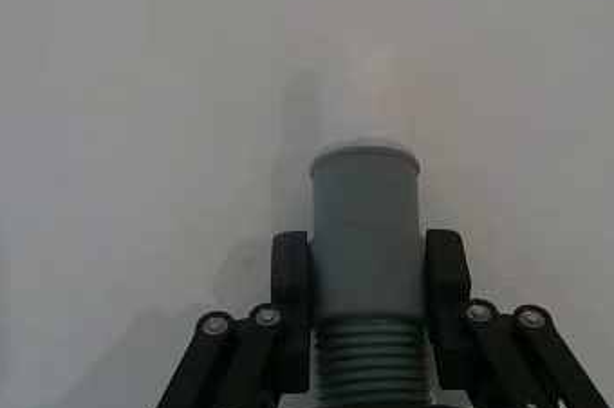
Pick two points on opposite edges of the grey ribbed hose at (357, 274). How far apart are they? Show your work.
Real span: about 2.4 cm
Opposite edges: (316, 277), (420, 271)
Span in the image = sqrt((420 - 316)^2 + (277 - 271)^2) = 104 px
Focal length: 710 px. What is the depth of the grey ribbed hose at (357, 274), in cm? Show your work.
Distance from the camera = focal length * real span / span in the image = 710 * 2.4 / 104 = 16.4 cm
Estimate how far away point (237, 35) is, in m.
0.232
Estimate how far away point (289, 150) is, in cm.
21.4
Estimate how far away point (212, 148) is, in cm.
21.6
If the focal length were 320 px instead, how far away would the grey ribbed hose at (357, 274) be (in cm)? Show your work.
Distance from the camera = focal length * real span / span in the image = 320 * 2.4 / 104 = 7.4 cm
